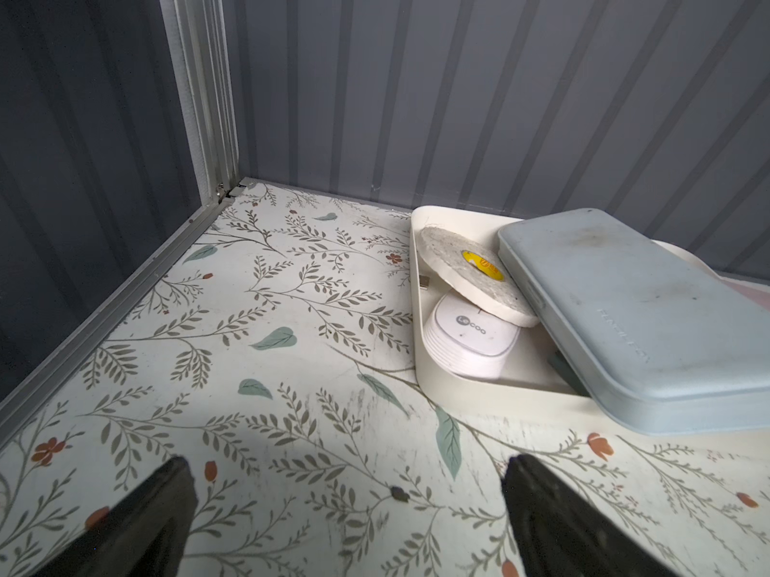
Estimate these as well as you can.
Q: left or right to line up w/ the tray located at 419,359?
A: right
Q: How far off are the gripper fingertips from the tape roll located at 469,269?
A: approximately 7.4 inches
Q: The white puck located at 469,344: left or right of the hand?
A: right
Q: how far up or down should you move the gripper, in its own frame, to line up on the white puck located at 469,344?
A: 1.4 inches down
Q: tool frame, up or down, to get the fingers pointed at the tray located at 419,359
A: down
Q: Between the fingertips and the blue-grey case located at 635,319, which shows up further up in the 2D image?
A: the blue-grey case located at 635,319
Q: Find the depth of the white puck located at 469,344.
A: approximately 8.1 inches
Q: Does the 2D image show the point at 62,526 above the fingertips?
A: no
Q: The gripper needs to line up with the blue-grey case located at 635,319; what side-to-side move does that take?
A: 6.2 inches to the right
